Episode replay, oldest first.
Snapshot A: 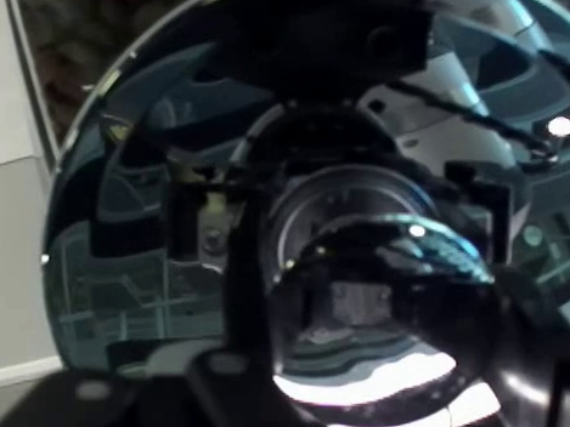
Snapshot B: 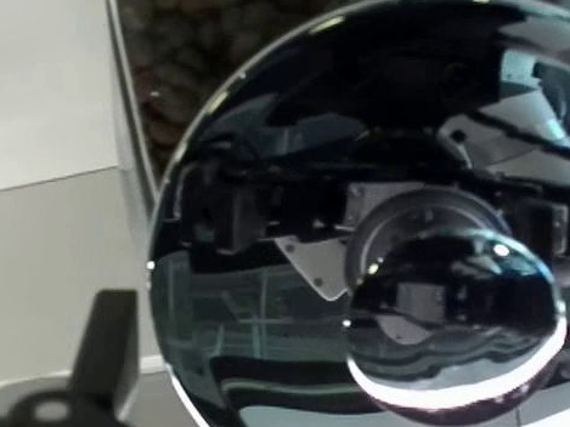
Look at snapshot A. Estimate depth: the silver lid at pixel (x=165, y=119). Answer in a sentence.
I'd say 0.166 m.
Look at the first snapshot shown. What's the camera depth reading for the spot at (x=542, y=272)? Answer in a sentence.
I'd say 0.183 m.
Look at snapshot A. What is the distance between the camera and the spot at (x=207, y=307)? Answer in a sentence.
The camera is 0.178 m from the spot at (x=207, y=307).
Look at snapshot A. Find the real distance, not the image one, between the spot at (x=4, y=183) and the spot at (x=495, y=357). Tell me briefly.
Somewhere around 0.314 m.
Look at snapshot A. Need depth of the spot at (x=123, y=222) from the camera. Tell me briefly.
Approximately 0.172 m.
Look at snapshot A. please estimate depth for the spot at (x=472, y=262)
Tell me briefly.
Around 0.160 m.
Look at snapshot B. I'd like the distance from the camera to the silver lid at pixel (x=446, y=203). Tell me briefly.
0.180 m.
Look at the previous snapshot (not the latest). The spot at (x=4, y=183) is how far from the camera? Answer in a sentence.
It's about 0.419 m away.
